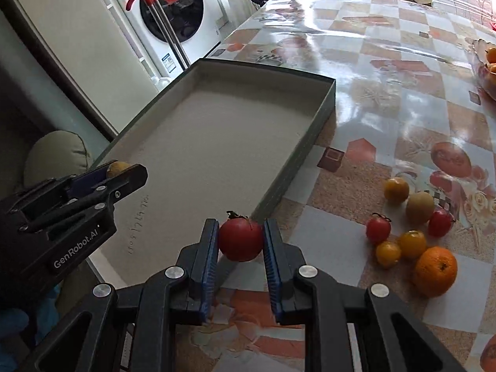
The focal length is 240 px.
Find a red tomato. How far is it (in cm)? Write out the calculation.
Position in the image: (239, 233)
Edges: (232, 260), (248, 218)
Size in pixels = √((248 - 232)² + (260 - 218)²) = 45 px
Real size ≈ 2.1 cm
Depth = focal length × real size / size in pixels = 240 × 2.1 / 45 = 11.2 cm
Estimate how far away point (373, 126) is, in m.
0.222
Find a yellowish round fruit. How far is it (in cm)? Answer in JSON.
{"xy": [396, 189], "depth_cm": 16.4}
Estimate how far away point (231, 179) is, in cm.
23.4
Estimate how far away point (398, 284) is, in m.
0.136
